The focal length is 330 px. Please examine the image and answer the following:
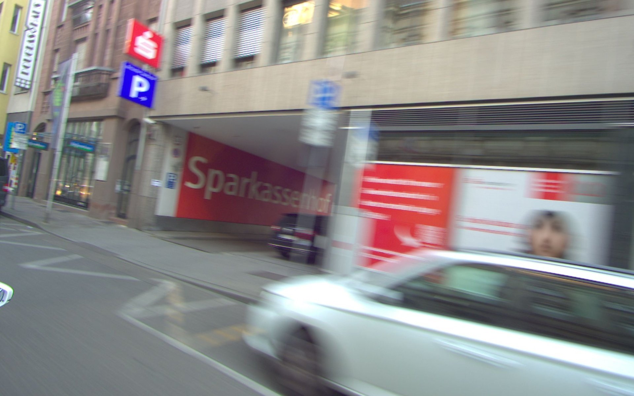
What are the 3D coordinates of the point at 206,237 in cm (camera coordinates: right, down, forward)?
(-461, 120, 1344)

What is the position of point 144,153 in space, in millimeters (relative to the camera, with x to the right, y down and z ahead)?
(-6735, -1980, 12602)

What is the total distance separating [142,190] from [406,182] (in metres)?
10.2

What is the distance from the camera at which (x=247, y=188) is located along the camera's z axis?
1667 cm

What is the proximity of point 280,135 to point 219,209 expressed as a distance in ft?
17.9

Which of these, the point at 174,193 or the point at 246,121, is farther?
the point at 174,193

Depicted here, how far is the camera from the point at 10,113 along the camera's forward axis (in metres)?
20.6

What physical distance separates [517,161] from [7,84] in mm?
28896

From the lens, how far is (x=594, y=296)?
6.70ft

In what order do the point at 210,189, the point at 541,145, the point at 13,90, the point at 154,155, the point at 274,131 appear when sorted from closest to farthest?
the point at 541,145
the point at 274,131
the point at 154,155
the point at 210,189
the point at 13,90

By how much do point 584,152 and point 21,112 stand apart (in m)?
27.1

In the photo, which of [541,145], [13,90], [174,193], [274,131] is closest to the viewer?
[541,145]

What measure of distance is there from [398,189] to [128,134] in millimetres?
11896

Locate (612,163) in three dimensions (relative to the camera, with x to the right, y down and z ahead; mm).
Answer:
(4860, -697, 5381)

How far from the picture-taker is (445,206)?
6772 millimetres

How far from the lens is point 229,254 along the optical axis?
9.80 metres

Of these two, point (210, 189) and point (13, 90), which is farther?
point (13, 90)

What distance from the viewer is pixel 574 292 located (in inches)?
83.2

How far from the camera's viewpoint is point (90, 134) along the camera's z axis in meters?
14.9

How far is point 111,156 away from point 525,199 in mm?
14364

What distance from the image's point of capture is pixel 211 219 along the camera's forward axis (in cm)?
1491

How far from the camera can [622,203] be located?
5.39 m

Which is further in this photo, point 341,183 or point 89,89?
point 89,89
